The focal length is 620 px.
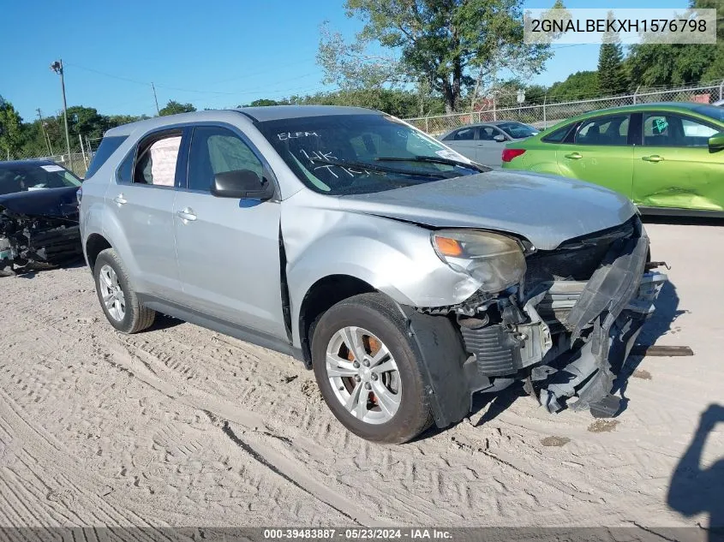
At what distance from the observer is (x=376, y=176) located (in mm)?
4004

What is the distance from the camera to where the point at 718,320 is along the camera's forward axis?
4.77m

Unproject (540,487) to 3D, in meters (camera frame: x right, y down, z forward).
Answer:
(0.86, 1.05, 2.99)

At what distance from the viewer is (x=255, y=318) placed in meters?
4.09

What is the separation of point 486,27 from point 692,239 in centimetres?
2945

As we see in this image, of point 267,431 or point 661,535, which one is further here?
point 267,431

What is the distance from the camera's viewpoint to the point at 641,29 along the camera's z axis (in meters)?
31.7

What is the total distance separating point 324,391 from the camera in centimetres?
367

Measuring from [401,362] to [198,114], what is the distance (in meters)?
2.76

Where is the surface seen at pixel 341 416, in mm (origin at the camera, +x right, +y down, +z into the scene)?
(-120, 852, 3611)

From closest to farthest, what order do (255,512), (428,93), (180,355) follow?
(255,512)
(180,355)
(428,93)

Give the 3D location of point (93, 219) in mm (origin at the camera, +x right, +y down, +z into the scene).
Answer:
(-2451, -470, 5645)

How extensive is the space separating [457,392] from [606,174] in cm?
587

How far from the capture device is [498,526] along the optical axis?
2754 millimetres

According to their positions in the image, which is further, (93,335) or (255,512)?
(93,335)

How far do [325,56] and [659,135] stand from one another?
1278 inches

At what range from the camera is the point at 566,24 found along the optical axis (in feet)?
111

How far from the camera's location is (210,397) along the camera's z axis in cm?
440

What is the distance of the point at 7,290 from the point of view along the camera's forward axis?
28.5 ft

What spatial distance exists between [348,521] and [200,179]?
8.96ft

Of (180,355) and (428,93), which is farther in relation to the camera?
(428,93)

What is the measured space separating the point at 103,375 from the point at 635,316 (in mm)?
3987

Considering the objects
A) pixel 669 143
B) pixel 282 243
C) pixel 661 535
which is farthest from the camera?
pixel 669 143
